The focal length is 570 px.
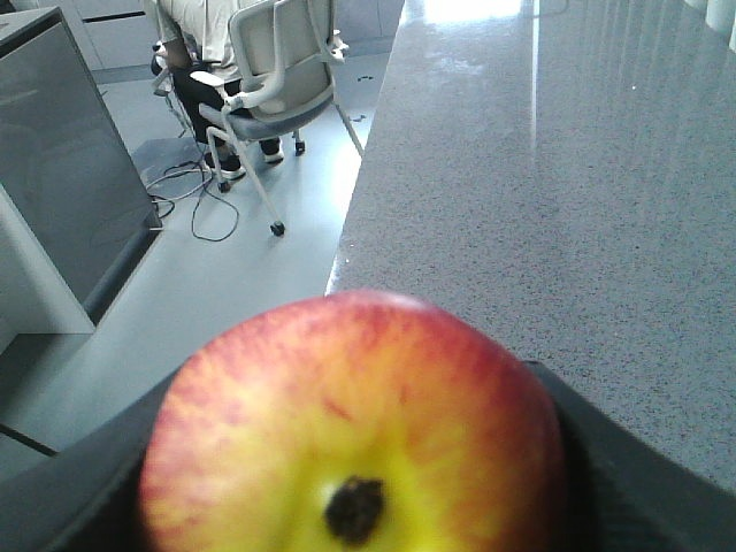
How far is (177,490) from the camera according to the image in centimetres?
7.7

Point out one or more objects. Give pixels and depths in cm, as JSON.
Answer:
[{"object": "apple", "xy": [358, 403], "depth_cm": 7.8}]

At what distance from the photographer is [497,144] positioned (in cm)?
92.5

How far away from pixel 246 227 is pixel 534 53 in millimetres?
1512

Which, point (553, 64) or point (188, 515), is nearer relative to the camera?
point (188, 515)

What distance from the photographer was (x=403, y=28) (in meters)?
1.443

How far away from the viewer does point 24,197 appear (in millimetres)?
1755

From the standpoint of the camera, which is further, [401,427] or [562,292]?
[562,292]

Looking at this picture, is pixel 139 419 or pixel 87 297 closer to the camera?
pixel 139 419

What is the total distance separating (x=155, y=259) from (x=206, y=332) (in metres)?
0.563

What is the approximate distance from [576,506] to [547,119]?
0.957 m

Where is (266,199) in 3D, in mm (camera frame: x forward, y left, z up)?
(2259, 397, 237)

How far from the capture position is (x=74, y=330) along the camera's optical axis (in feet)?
6.728

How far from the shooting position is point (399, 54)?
1306 millimetres

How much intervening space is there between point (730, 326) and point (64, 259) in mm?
1933

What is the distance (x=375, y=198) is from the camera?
863 millimetres

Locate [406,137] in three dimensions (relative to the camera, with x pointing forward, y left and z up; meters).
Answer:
(0.997, -0.071, 0.214)

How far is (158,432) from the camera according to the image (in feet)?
0.271
